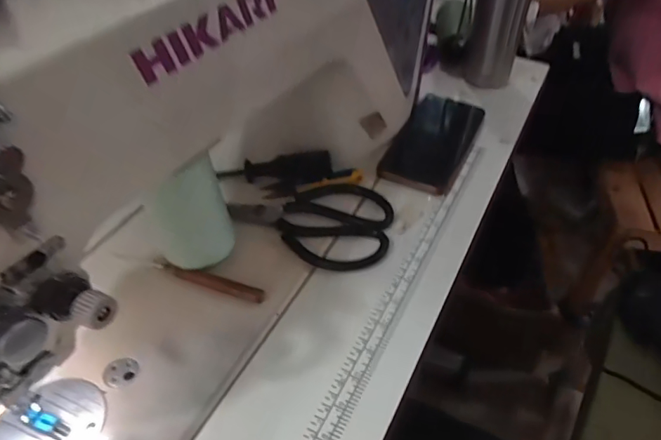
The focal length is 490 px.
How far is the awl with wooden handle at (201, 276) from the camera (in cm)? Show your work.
Edges: (152, 262), (264, 299)
Real span across the line of sight ≈ 9.8 cm
Span in the image = √((264 − 152)² + (299 − 262)²) = 118 px
Distance = focal length × real span / span in the image = 490 × 9.8 / 118 = 40.7 cm
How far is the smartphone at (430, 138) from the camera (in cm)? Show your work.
Edges: (455, 100), (410, 187)
Real span across the line of sight ≈ 11.0 cm
Span in the image = √((455 − 410)² + (187 − 100)²) = 98 px
Distance = focal length × real span / span in the image = 490 × 11.0 / 98 = 55.0 cm
